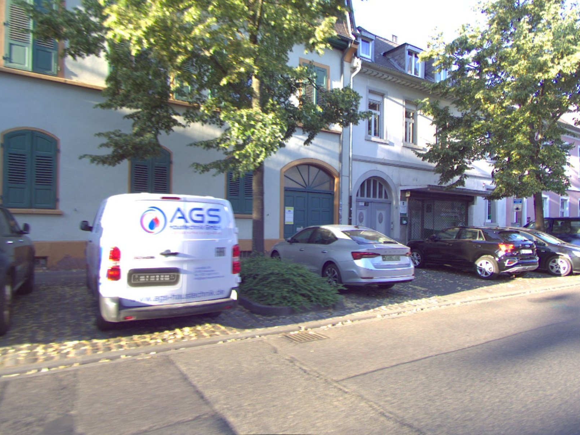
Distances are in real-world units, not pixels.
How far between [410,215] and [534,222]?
551 centimetres

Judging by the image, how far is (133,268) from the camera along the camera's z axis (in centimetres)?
431

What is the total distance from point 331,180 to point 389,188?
330 cm

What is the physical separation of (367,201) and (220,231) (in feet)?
40.9

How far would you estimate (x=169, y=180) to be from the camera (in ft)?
37.9

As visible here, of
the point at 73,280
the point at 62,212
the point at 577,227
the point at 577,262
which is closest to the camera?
the point at 73,280

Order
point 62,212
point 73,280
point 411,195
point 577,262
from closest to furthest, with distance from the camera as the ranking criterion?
point 73,280
point 62,212
point 577,262
point 411,195

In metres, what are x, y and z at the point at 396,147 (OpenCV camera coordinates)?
(5.06, -3.23, 17.27)

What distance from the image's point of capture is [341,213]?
1544cm

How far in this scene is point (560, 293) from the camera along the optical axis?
8.40 meters

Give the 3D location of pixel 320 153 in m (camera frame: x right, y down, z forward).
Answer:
(1.27, -2.56, 14.86)

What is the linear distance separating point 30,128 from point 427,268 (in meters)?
12.4

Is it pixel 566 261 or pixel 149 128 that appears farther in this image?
pixel 566 261

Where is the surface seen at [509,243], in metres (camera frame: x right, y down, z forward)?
(6.28, 0.71, 10.41)

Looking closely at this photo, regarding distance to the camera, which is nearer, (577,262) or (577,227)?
(577,262)

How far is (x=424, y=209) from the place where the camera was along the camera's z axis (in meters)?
19.6

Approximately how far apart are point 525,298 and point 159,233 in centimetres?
755

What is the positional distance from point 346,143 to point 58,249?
1128 cm

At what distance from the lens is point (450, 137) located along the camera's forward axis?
46.1 ft

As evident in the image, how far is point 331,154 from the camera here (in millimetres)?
15164

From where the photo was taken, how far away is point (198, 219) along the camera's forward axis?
15.6 feet

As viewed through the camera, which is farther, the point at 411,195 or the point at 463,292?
the point at 411,195

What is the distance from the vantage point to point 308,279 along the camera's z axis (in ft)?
21.7
